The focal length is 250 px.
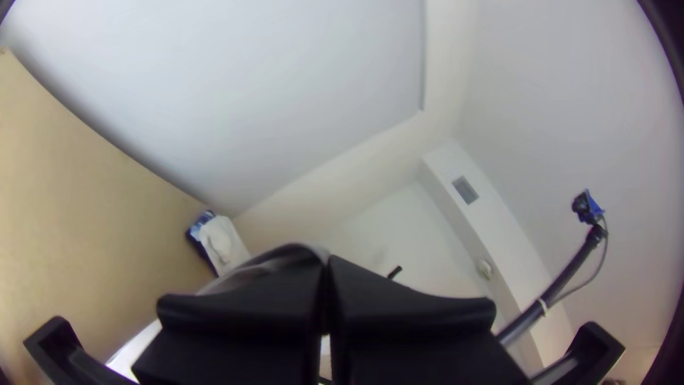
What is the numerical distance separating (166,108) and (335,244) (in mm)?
1804

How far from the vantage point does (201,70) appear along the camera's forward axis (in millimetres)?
662

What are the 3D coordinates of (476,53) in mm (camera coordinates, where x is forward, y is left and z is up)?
(1079, -911, 866)

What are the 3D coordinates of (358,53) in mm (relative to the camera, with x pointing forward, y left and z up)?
(880, -137, 592)

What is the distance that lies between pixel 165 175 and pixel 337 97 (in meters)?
0.84

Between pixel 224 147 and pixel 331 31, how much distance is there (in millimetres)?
646

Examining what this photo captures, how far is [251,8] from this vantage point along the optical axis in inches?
22.32

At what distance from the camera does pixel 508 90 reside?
1.02m

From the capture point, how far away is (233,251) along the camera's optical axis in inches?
31.22

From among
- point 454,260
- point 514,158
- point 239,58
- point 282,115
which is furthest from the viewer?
point 454,260

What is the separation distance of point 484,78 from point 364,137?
2.903 feet

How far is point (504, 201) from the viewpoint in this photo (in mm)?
1603

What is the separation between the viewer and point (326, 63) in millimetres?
867

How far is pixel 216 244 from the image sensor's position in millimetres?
746

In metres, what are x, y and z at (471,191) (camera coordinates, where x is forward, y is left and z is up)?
(1.716, -1.171, 0.048)

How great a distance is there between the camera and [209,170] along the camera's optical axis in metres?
1.04

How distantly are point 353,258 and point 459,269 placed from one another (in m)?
0.98

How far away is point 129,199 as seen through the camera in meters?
0.51

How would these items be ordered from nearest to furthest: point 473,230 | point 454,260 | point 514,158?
point 514,158 → point 473,230 → point 454,260

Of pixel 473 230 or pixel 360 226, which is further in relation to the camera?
pixel 360 226

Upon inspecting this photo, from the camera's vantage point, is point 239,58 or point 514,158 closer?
point 239,58

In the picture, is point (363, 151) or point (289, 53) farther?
point (363, 151)

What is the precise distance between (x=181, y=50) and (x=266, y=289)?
819mm
